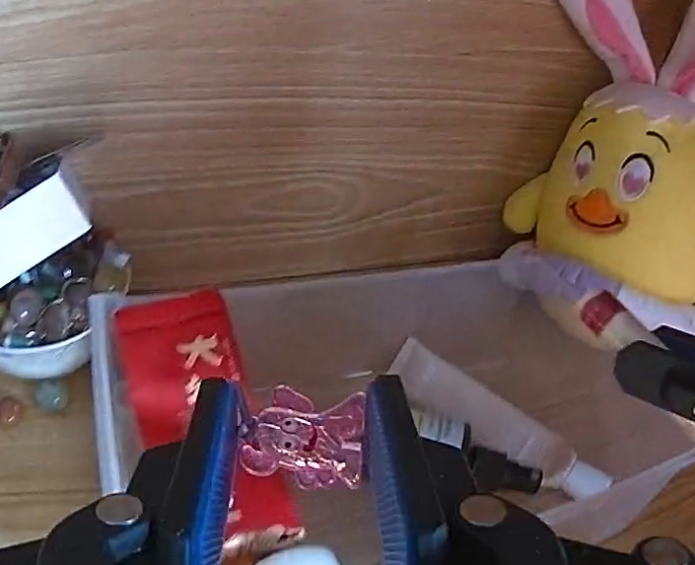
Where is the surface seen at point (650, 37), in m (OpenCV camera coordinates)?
(0.244, -0.188, 0.409)

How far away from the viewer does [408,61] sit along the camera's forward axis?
0.365 metres

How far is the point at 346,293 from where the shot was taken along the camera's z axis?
315mm

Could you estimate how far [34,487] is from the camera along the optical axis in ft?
0.859

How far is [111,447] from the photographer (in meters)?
0.204

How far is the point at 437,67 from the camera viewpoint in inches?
14.74

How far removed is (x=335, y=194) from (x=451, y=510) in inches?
13.37

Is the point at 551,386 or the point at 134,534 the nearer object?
the point at 134,534

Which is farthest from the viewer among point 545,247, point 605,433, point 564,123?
point 564,123

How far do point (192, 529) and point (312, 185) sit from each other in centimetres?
33.5

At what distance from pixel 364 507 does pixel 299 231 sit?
0.651 feet

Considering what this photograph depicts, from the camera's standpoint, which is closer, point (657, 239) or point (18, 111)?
point (18, 111)

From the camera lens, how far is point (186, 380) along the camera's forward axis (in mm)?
265

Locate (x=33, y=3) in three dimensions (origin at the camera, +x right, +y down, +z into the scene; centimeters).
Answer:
(-16.5, -14.6, 26.3)

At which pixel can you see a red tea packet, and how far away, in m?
[172, 366], 0.265 m

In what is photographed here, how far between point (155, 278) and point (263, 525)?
0.683ft

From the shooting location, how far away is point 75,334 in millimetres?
280

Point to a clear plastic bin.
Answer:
[107,395]

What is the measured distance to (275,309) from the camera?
0.304 meters

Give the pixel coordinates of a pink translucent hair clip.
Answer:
(305, 440)

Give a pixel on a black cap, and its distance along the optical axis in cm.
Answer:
(516, 470), 28.0 cm
